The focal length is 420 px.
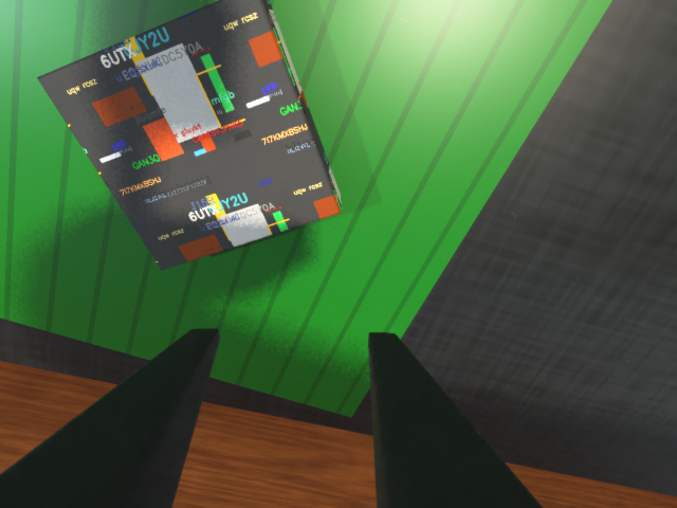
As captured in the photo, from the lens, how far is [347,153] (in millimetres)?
198

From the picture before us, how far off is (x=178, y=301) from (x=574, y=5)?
0.234 m

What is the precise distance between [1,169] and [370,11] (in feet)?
0.607

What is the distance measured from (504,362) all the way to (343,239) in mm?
132

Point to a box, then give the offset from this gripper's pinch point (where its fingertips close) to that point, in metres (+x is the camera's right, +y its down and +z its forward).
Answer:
(200, 131), offset (-0.045, -0.068, 0.073)

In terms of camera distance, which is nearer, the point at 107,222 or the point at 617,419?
the point at 107,222

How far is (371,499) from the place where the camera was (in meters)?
0.617

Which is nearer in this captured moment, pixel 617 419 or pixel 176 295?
pixel 176 295

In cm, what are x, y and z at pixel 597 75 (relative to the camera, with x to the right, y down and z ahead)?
(11.1, -7.7, 18.2)

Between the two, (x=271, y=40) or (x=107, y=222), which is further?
(x=107, y=222)

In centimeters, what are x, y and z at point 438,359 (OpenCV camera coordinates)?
(6.2, 6.5, 26.1)

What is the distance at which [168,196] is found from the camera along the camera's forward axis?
0.603 feet

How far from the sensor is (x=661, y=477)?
1.049ft

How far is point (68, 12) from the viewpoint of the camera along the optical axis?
170 millimetres

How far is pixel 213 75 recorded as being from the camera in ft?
0.525

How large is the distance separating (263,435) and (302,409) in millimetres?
421

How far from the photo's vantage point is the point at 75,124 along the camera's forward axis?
169 mm

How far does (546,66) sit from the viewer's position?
7.09 inches
